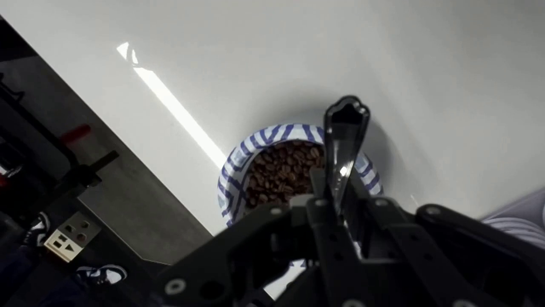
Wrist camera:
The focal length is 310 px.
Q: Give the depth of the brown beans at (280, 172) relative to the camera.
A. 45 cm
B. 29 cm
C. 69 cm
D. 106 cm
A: B. 29 cm
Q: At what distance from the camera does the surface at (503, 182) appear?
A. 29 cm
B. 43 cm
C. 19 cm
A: A. 29 cm
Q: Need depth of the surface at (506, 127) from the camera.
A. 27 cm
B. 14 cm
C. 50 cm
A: A. 27 cm
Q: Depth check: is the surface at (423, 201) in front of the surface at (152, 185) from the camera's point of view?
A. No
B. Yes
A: B. Yes
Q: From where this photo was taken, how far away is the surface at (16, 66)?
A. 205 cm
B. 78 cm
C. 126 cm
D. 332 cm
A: C. 126 cm
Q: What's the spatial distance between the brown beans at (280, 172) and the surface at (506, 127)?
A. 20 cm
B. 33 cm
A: A. 20 cm
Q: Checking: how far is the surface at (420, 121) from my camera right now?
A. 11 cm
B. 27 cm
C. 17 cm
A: B. 27 cm
